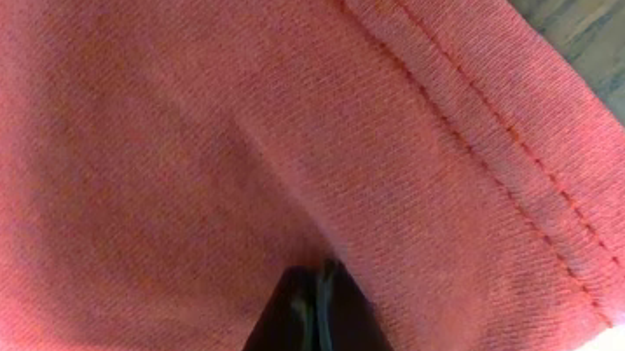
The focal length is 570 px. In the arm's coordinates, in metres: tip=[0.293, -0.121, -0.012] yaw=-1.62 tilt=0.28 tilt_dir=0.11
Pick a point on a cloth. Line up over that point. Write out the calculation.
Cloth: at (157, 68)
Going straight down, the gripper lands at: (314, 300)
Gap right in the picture ~ -0.026 m
Gap up in the picture ~ 0.040 m
Picture right, in the arm's axes = (cos(yaw), sin(yaw)) = (cos(-1.62), sin(-1.62)) = (-0.049, -0.999)
Picture up, in the arm's axes = (-sin(yaw), cos(yaw)) = (0.999, -0.049)
Move = gap right * picture right + gap up * picture up = -0.026 * (-0.049, -0.999) + 0.040 * (0.999, -0.049) = (0.041, 0.024) m
New position = tip + move = (0.293, -0.121) + (0.041, 0.024) = (0.334, -0.097) m
Distance to move = sqrt(0.041**2 + 0.024**2) = 0.048 m
Lined up before the move (within 0.02 m)? 0.048 >= 0.02, so no
